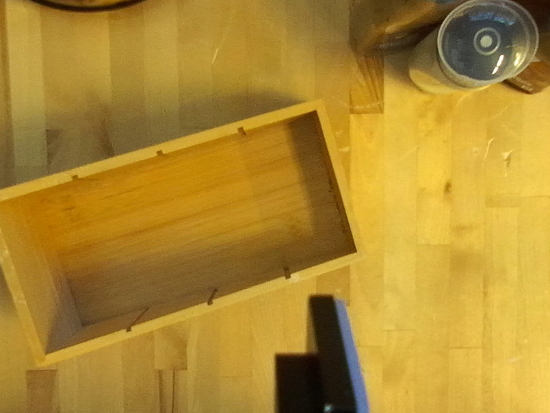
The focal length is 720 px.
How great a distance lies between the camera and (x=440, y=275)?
0.611 metres

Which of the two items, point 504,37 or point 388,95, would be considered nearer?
point 504,37

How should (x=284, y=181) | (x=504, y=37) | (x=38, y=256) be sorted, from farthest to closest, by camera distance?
(x=284, y=181), (x=38, y=256), (x=504, y=37)

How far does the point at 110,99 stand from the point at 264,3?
149 mm

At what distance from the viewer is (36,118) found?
1.981 feet

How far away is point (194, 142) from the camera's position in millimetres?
524

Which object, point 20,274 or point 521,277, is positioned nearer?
point 20,274

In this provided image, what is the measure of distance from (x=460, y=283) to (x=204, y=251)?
8.60 inches

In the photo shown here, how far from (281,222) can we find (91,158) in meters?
0.169

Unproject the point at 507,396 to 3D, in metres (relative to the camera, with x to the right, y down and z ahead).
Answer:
(0.201, 0.164, 0.615)

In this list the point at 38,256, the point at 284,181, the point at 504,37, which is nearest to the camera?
the point at 504,37

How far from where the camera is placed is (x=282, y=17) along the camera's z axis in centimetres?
60.3

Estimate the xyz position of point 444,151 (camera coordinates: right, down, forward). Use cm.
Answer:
(14.0, -4.4, 60.8)

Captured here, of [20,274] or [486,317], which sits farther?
[486,317]

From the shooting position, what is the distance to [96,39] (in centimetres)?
60.2

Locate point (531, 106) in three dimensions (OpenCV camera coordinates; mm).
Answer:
(210, -81, 608)

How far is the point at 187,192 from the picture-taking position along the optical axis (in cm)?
59.8

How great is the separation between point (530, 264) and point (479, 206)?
0.066m

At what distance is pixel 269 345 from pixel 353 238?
0.129 m

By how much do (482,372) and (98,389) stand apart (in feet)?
1.092

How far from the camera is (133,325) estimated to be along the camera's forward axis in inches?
20.30

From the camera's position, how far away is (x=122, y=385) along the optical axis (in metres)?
0.613

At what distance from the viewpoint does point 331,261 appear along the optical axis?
547 millimetres
